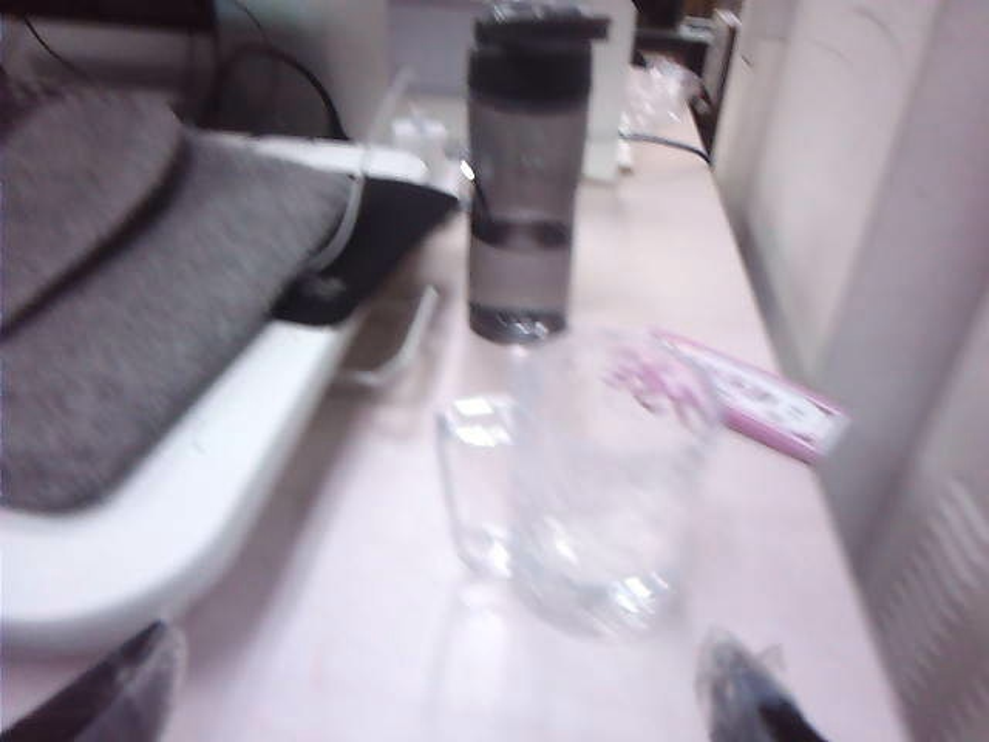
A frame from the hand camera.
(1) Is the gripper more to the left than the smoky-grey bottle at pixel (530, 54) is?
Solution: yes
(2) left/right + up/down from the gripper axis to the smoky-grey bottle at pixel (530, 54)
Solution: 0.7 inches to the right, 1.8 inches up
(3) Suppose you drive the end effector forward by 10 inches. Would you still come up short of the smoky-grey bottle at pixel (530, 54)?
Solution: yes
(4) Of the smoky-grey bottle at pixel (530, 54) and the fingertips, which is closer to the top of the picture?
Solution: the smoky-grey bottle at pixel (530, 54)
